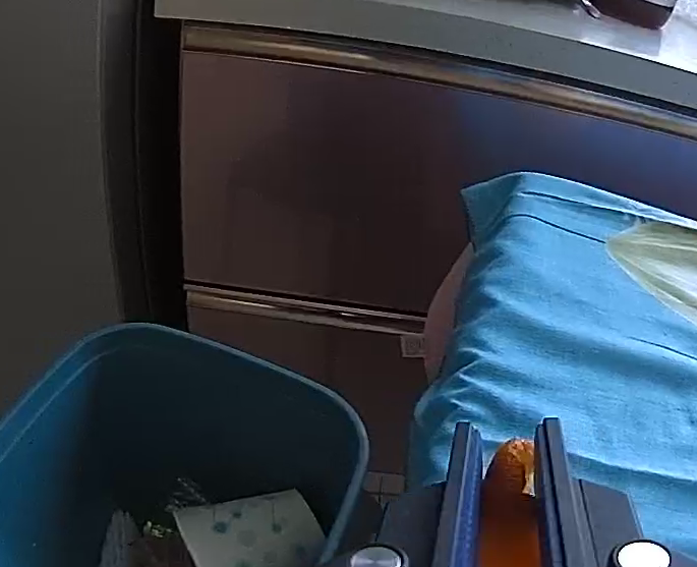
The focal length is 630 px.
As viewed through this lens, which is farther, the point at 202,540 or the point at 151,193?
the point at 151,193

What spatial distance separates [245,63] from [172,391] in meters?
0.365

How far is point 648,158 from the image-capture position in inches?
24.15

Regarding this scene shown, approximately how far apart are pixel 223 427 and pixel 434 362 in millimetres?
263

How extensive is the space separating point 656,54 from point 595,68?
0.298ft

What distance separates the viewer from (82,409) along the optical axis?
1.157 feet

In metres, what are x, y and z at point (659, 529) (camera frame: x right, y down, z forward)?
(0.121, 0.102, 0.217)

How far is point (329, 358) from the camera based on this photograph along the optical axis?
81.9 centimetres

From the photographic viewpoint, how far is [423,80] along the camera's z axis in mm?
598

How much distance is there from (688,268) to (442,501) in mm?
360

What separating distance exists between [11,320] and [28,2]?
38.8cm

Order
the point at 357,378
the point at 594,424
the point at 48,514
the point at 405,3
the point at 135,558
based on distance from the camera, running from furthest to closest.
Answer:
the point at 357,378 → the point at 405,3 → the point at 135,558 → the point at 48,514 → the point at 594,424

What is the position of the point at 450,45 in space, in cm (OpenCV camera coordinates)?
(9.1, -23.2, 57.5)

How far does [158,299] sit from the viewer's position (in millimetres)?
787

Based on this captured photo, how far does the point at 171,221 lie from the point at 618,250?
55.0 cm

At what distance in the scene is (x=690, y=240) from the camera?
0.404 metres

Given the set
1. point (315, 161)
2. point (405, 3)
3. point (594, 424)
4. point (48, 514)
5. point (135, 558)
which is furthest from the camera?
point (315, 161)

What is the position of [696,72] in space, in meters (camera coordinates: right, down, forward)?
(0.353, -0.225, 0.555)

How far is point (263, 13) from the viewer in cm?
57.3

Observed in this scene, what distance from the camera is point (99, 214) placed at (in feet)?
2.010

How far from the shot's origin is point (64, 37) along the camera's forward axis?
50.6 cm

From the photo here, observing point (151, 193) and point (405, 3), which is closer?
point (405, 3)

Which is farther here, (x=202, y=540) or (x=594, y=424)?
(x=202, y=540)
